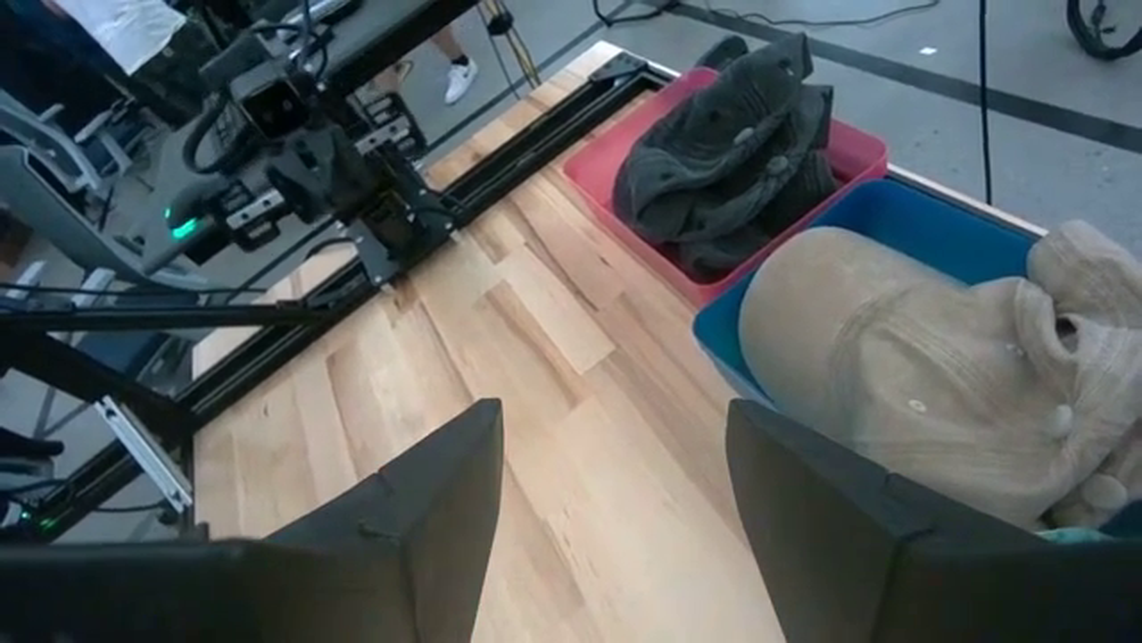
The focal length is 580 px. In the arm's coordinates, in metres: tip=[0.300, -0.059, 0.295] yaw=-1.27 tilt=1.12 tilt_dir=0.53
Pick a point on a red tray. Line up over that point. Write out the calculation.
Red tray: pixel (859, 152)
Where the gripper would land: below the image
Error right in the image ≈ 0.132 m
Error up in the image ≈ 0.342 m
Image right, in the arm's axes = (cos(yaw), sin(yaw)) = (cos(-1.27), sin(-1.27)) = (0.296, -0.955)
Image up, in the arm's axes = (-sin(yaw), cos(yaw)) = (0.955, 0.296)
Move = error right × image right + error up × image up = 0.132 × (0.296, -0.955) + 0.342 × (0.955, 0.296) = (0.366, -0.025) m
Goal = tip + move = (0.300, -0.059) + (0.366, -0.025) = (0.666, -0.084) m
Length of the move = √(0.366² + (-0.025)²) = 0.367 m
Lined up to begin with (within 0.02 m)? 0.367 ≥ 0.02, so no
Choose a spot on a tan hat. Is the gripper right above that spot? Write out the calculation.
Tan hat: pixel (973, 386)
Where the gripper would land: below the image
Error right in the image ≈ 0.119 m
Error up in the image ≈ 0.114 m
Image right, in the arm's axes = (cos(yaw), sin(yaw)) = (cos(-1.27), sin(-1.27)) = (0.296, -0.955)
Image up, in the arm's axes = (-sin(yaw), cos(yaw)) = (0.955, 0.296)
Move = error right × image right + error up × image up = 0.119 × (0.296, -0.955) + 0.114 × (0.955, 0.296) = (0.144, -0.080) m
Goal = tip + move = (0.300, -0.059) + (0.144, -0.080) = (0.444, -0.139) m
Length of the move = √(0.144² + (-0.080)²) = 0.165 m
Lined up (within 0.02 m)? 0.165 ≥ 0.02, so no
